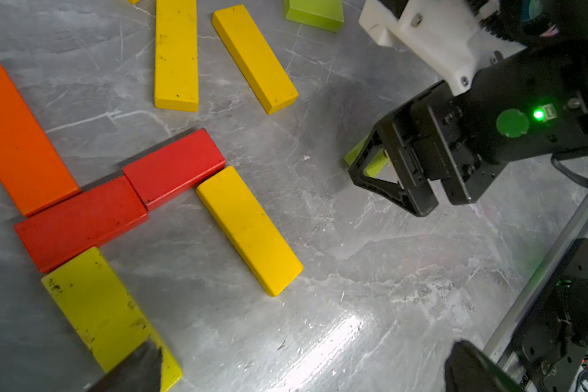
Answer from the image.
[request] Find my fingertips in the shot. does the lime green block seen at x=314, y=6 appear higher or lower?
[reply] higher
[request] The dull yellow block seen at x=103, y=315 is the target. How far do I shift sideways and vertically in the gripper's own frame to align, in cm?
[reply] left: 11.7 cm; down: 4.8 cm
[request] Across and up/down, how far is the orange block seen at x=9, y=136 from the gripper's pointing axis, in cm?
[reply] left: 17.5 cm; up: 3.5 cm
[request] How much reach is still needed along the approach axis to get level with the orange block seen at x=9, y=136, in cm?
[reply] roughly 10.4 cm
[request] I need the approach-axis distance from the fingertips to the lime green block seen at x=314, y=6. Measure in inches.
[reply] roughly 10.9 in
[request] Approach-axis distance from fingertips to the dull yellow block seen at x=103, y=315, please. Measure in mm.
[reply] roughly 57 mm
